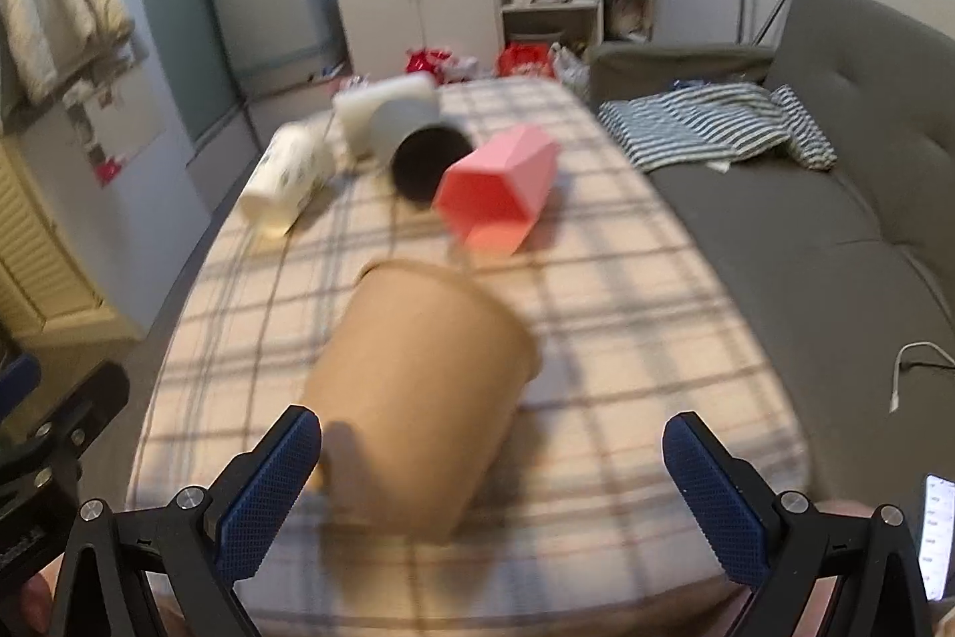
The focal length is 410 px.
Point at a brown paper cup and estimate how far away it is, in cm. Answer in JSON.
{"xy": [421, 375], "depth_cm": 13.0}
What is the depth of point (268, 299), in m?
0.267
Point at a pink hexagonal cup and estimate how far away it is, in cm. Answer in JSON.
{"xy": [492, 198], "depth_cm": 25.6}
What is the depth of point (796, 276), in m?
0.496
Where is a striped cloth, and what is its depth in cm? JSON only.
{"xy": [733, 122], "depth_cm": 72.8}
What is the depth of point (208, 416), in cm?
20.1
